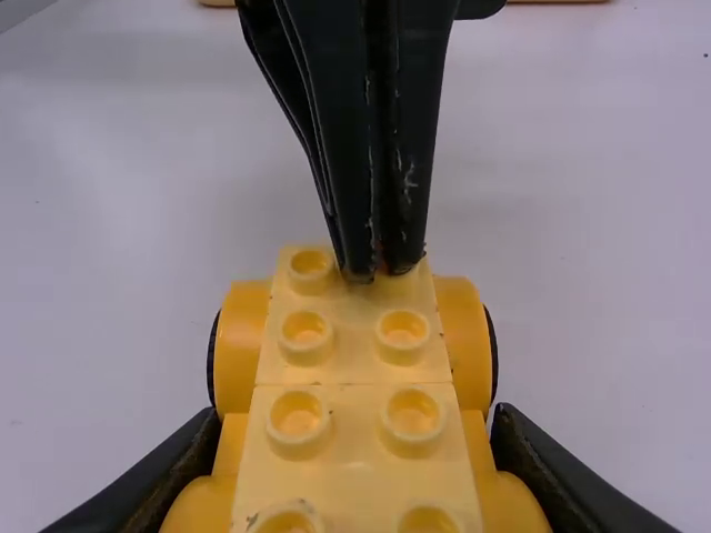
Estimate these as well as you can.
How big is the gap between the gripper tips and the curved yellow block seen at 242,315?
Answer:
~1.4 in
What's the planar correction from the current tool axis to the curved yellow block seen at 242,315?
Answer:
left 1.0 in / up 1.0 in
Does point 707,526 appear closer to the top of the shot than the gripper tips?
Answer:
no
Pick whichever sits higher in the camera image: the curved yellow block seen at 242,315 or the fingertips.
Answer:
the curved yellow block seen at 242,315
